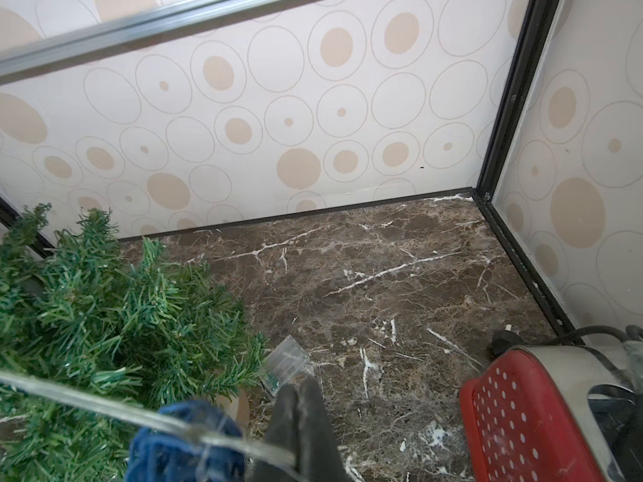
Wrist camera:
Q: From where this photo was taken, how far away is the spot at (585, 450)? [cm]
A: 22.1cm
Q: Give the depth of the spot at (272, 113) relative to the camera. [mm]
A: 589mm
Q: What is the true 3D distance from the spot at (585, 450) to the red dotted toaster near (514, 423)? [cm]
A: 5.9cm
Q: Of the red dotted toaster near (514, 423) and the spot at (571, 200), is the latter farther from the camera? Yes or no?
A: Yes
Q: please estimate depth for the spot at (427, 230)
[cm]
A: 63.4cm
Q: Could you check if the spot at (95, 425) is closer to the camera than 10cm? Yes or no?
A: No
